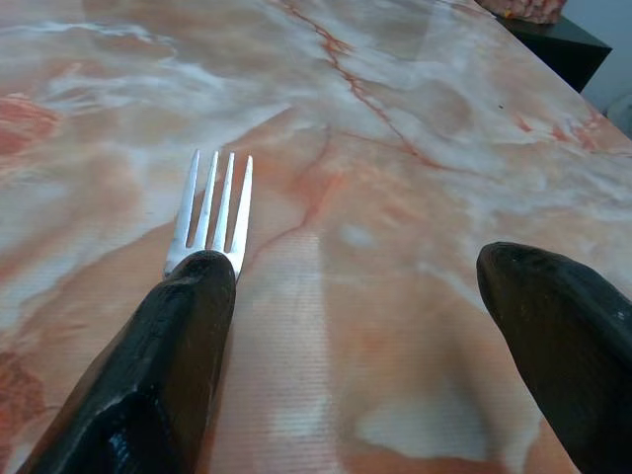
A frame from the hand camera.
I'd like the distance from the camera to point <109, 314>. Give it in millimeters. 111mm
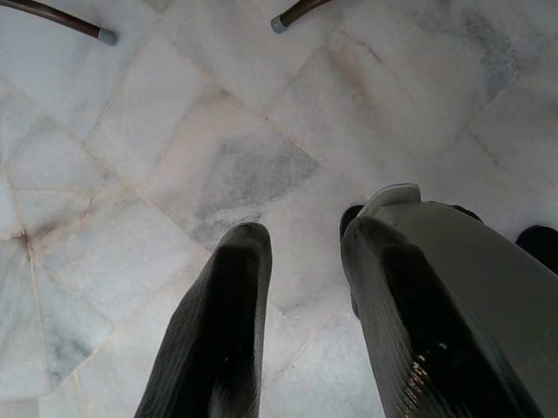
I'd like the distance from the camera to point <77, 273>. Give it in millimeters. 708mm
